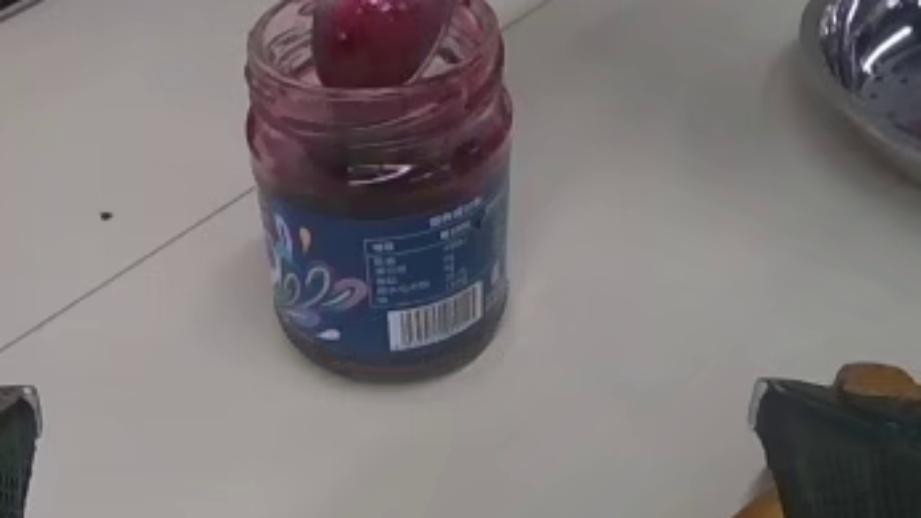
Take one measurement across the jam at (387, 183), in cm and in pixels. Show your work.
Real size ≈ 5.3 cm
Endpoints: (258, 183), (505, 183)
Size in pixels = 505 − 258 = 247 px
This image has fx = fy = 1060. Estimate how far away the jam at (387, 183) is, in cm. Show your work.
Distance = focal length × real size / size in pixels = 1060 × 5.3 / 247 = 22.7 cm
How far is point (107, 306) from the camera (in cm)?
28.5
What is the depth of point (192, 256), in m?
0.297
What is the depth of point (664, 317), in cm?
26.0
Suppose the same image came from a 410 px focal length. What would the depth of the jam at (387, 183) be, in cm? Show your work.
Distance = focal length × real size / size in pixels = 410 × 5.3 / 247 = 8.8 cm
